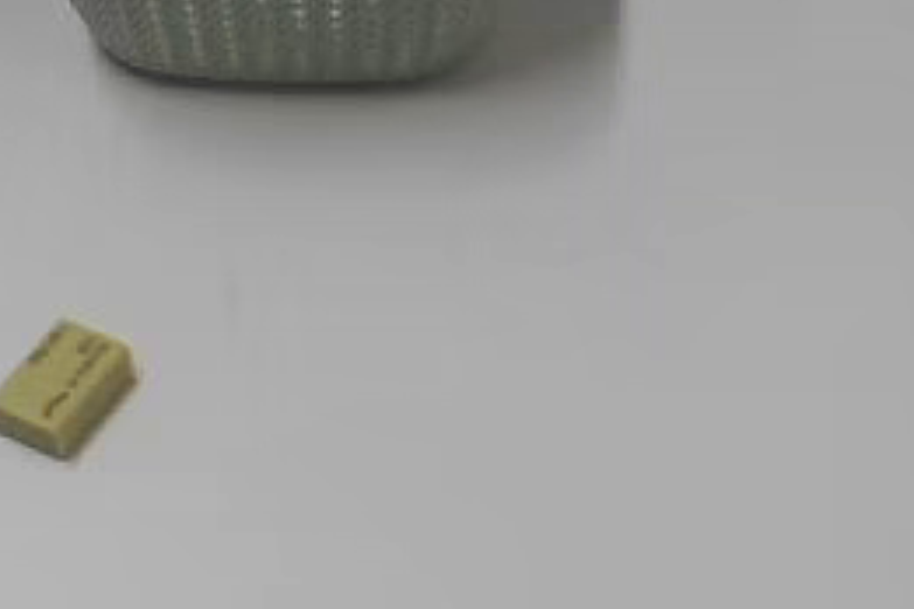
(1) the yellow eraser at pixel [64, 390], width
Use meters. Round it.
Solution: About 0.02 m.
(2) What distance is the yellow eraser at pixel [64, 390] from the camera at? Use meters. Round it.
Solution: About 0.41 m.
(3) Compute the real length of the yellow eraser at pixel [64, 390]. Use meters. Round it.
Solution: About 0.03 m.
